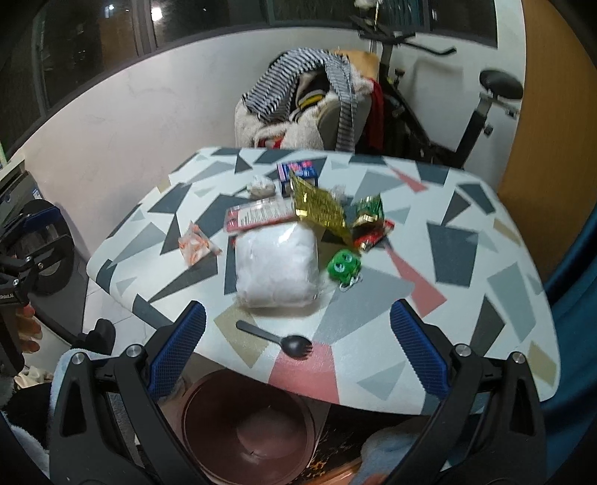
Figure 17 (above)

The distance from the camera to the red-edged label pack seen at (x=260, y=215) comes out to 0.397 metres.
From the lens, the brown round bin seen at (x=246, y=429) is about 0.444 metres away.
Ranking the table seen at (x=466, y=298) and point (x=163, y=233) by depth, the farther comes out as point (x=163, y=233).
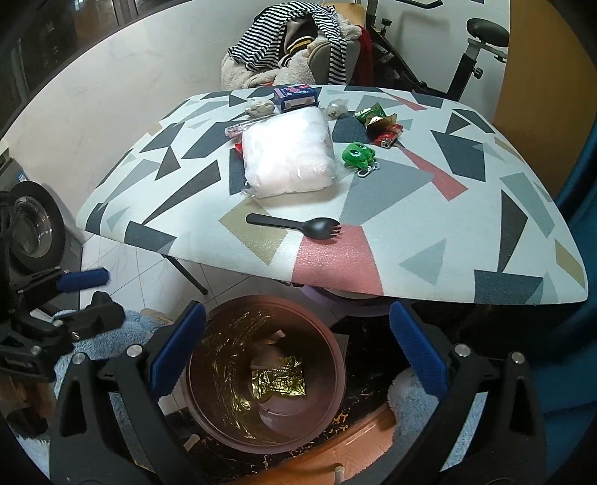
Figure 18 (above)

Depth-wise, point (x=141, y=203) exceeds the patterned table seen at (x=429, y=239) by 0.099 metres.
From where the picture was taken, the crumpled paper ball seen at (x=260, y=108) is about 0.401 metres away.
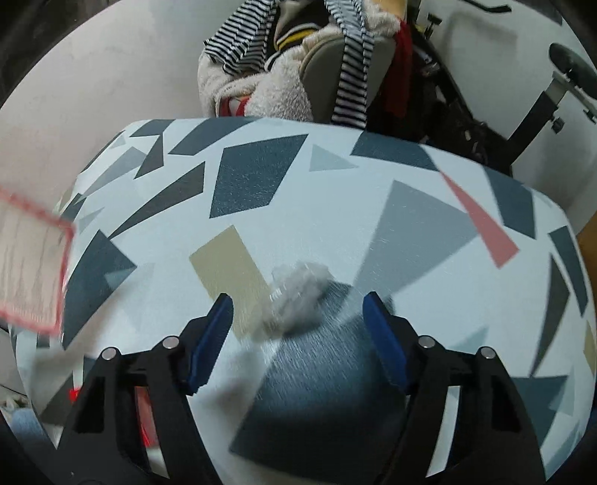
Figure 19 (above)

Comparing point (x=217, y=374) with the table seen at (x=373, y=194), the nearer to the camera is point (x=217, y=374).
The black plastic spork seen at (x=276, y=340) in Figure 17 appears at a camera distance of 0.263 metres.
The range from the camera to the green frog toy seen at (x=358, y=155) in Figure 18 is 0.273 metres.
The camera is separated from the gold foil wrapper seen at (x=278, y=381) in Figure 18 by 0.473 metres.
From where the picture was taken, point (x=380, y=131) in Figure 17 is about 0.917 metres away.
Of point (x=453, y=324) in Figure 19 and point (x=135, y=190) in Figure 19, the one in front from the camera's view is point (x=453, y=324) in Figure 19.
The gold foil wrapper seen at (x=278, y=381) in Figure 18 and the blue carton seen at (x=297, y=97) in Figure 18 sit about 0.631 metres from each other.
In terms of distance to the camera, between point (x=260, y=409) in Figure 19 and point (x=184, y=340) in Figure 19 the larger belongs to point (x=260, y=409) in Figure 19.
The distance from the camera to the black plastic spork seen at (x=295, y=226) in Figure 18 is 0.239 metres.
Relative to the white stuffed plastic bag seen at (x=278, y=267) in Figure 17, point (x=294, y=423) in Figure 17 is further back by 0.181 metres.
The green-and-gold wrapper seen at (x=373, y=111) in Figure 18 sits 0.341 metres from the camera.
